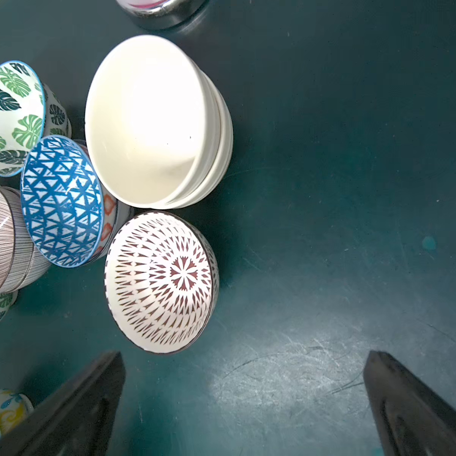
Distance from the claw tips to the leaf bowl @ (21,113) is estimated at 42.1 centimetres.
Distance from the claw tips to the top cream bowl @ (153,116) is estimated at 22.3 centimetres.
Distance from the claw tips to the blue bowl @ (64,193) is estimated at 28.3 centimetres.
